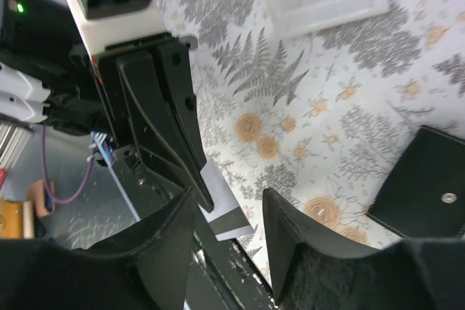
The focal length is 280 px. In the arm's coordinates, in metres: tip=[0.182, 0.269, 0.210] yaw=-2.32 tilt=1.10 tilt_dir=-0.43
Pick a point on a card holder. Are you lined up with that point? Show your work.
Card holder: pixel (442, 182)
Where the gripper would land if it went straight down: (325, 193)
Gap right in the image ≈ 0.109 m
Gap up in the image ≈ 0.008 m
Image right, in the arm's axes = (cos(yaw), sin(yaw)) = (cos(-2.32), sin(-2.32)) = (-0.681, -0.732)
Image up, in the arm's axes = (-sin(yaw), cos(yaw)) = (0.732, -0.681)
Move = gap right · image right + gap up · image up = 0.109 · (-0.681, -0.732) + 0.008 · (0.732, -0.681) = (-0.068, -0.085) m
New position = tip + move = (0.182, 0.269) + (-0.068, -0.085) = (0.114, 0.184) m
Length of the move = √((-0.068)² + (-0.085)²) = 0.109 m
Lined up (within 0.02 m)? 0.109 ≥ 0.02, so no
